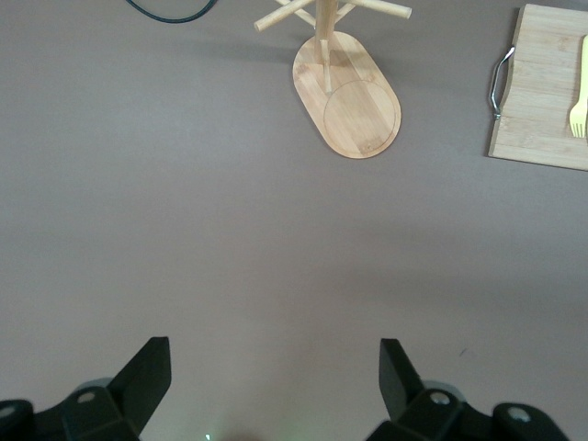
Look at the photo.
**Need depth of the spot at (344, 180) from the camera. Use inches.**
approximately 24.5 inches

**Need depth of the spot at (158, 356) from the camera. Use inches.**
approximately 5.5 inches

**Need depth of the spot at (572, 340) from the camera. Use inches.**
approximately 25.7 inches

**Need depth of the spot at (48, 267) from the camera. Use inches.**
approximately 25.8 inches

